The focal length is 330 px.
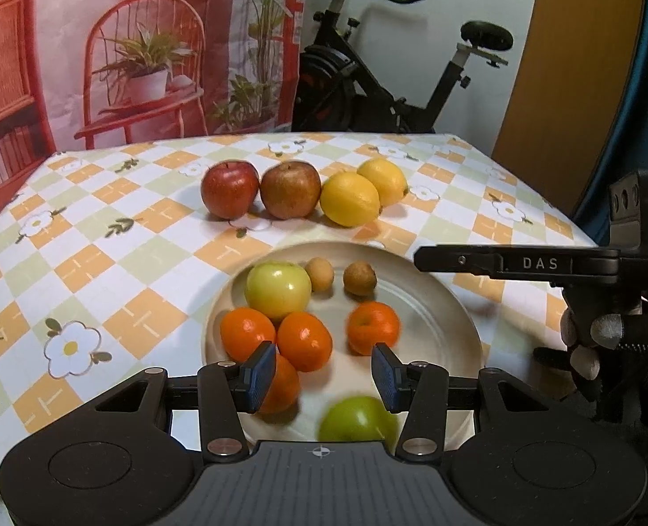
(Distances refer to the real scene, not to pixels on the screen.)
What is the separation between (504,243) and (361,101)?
1158 mm

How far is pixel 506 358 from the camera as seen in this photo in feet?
0.809

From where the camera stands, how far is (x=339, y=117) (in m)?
1.400

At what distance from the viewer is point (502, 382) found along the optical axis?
84 mm

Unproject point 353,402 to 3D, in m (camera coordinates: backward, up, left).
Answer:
(-0.157, -0.071, -0.015)

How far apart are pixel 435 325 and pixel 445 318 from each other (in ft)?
0.033

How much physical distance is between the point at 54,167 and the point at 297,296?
539 millimetres

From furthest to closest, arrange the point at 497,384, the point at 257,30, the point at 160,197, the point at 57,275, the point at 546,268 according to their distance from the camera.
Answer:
the point at 257,30 > the point at 160,197 > the point at 57,275 > the point at 546,268 > the point at 497,384

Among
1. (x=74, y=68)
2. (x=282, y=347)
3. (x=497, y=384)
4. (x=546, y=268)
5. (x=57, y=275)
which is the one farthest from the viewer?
(x=74, y=68)

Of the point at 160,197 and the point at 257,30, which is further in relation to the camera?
the point at 257,30

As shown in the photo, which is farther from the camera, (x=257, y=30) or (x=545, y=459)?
(x=257, y=30)

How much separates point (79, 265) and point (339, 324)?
0.873 feet

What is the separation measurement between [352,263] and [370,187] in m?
0.103

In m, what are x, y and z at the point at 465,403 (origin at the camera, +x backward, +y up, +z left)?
(-0.092, -0.045, -0.046)

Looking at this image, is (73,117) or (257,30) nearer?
(73,117)

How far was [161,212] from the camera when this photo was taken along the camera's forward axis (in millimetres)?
349

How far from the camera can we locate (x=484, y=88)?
1.212 meters

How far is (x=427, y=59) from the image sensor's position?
1.266 metres

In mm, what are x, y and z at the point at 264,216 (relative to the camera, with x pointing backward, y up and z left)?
(-359, 51, 65)

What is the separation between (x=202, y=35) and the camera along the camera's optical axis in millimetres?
810

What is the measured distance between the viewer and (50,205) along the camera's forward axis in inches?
13.39

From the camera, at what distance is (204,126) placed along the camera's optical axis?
1.028m

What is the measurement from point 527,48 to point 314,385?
3.206 feet
